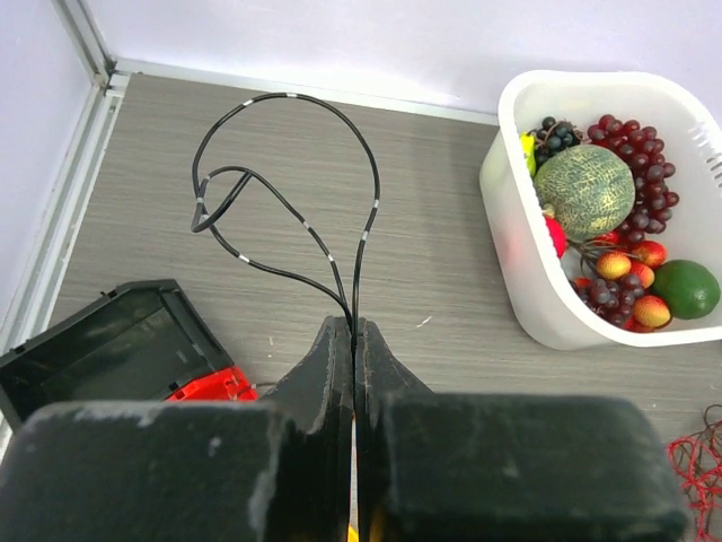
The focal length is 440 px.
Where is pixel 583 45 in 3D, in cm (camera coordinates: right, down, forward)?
(29.8, -30.6, 58.9)

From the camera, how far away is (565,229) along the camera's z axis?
21.84 inches

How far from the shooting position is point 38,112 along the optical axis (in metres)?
0.509

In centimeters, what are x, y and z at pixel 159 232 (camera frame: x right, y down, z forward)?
(-24.8, -5.1, 54.0)

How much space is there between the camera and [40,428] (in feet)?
0.109

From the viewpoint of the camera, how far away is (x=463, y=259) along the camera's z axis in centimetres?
58.9

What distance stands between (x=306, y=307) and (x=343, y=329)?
410 millimetres

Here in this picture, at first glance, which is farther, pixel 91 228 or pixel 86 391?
pixel 91 228

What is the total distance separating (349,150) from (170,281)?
0.992 ft

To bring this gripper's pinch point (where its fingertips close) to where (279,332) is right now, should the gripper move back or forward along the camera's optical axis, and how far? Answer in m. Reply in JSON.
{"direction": "forward", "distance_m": 0.366}

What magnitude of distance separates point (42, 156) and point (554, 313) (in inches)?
24.25

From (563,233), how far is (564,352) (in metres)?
0.152

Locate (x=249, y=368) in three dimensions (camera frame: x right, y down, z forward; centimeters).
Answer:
(-12.6, 10.6, 49.5)

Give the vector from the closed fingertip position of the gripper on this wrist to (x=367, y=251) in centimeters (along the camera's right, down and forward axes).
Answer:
(1.0, -4.7, 42.3)

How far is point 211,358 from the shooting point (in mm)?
449

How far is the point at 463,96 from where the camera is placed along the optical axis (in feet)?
2.235

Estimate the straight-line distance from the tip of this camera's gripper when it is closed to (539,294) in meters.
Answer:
0.384

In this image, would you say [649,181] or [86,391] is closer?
[86,391]

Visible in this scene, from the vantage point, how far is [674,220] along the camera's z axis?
0.582m

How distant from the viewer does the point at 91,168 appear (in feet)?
1.865

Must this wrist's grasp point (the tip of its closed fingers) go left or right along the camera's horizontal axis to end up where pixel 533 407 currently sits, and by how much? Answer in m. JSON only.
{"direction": "right", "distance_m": 0.017}

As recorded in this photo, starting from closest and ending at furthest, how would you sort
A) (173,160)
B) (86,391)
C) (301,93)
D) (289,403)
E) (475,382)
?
(289,403), (86,391), (475,382), (173,160), (301,93)

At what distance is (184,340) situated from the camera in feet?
1.620

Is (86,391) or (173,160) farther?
(173,160)

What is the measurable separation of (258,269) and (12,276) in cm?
27.0

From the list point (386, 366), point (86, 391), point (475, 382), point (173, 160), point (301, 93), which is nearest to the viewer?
point (386, 366)

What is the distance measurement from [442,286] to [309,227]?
0.610ft
